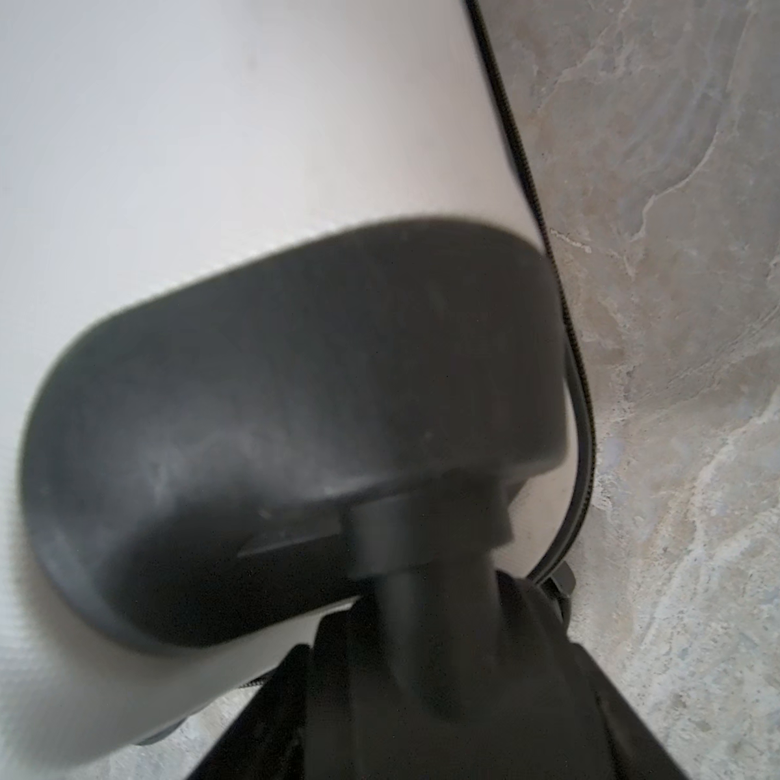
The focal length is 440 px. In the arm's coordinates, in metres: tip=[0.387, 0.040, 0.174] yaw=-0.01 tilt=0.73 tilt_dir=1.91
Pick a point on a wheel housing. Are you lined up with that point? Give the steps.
Wheel housing: at (299, 418)
Going straight down, the gripper lands at: (423, 666)
Offset right in the image ≈ 0.001 m
Offset up in the image ≈ 0.040 m
Image right, in the arm's axes = (cos(yaw), sin(yaw)) = (cos(-0.01), sin(-0.01)) = (1.000, -0.010)
Image up, in the arm's axes = (-sin(yaw), cos(yaw)) = (0.010, 1.000)
Move = offset right × image right + offset up × image up = 0.001 × (1.000, -0.010) + 0.040 × (0.010, 1.000) = (0.001, 0.040) m
New position = tip + move = (0.387, 0.040) + (0.001, 0.040) = (0.388, 0.080) m
Distance to move = √(0.001² + 0.040²) = 0.040 m
Lined up (within 0.02 m)? 0.040 ≥ 0.02, so no
